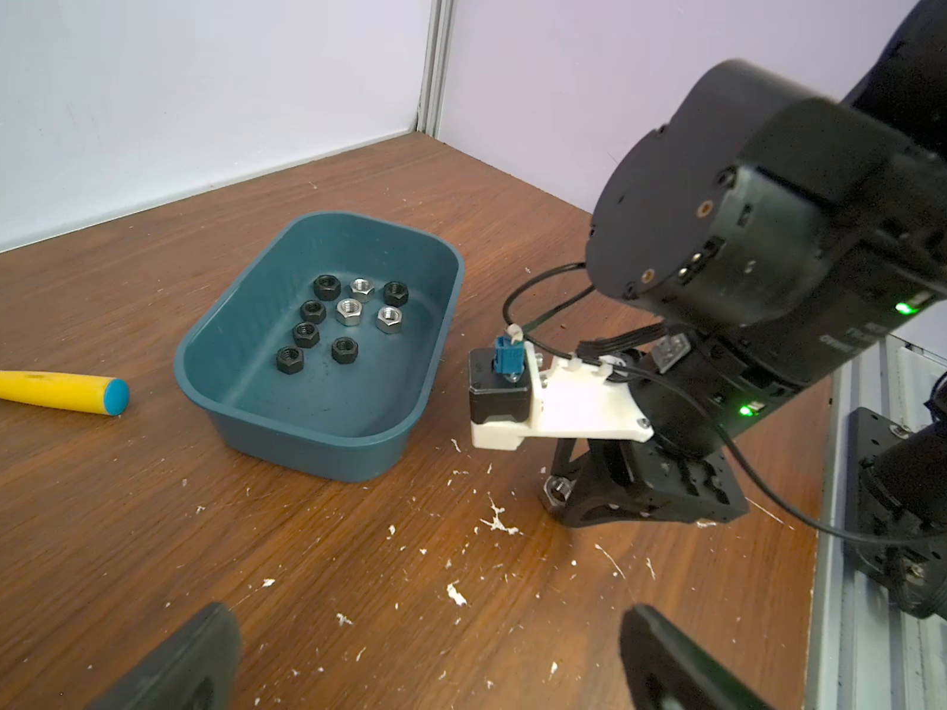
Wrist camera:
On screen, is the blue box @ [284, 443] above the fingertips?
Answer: Yes.
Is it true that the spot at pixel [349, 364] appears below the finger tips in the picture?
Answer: No.
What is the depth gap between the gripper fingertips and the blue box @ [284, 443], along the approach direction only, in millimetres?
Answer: 140 mm.
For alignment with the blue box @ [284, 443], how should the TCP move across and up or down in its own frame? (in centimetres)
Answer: Shift 8.5 cm to the left and 5.1 cm down.
